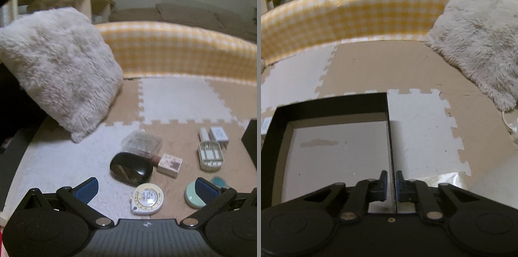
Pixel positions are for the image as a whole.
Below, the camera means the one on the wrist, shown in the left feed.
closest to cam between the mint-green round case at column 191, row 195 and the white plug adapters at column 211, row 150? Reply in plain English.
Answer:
For the mint-green round case at column 191, row 195 versus the white plug adapters at column 211, row 150, closer to the camera is the mint-green round case.
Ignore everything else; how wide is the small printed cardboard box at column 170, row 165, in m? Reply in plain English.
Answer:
For the small printed cardboard box at column 170, row 165, the width is 0.041 metres.
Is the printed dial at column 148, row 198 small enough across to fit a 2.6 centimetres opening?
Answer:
no
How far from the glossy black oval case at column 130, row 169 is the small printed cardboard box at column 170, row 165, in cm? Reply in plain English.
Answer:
The real-world distance between the small printed cardboard box at column 170, row 165 and the glossy black oval case at column 130, row 169 is approximately 7.2 centimetres.
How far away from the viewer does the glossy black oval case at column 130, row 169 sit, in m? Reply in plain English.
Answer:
In this image, the depth of the glossy black oval case at column 130, row 169 is roughly 0.250 metres.
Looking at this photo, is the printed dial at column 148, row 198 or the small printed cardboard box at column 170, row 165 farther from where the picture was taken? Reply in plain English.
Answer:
Of the printed dial at column 148, row 198 and the small printed cardboard box at column 170, row 165, the one farther from the camera is the small printed cardboard box.
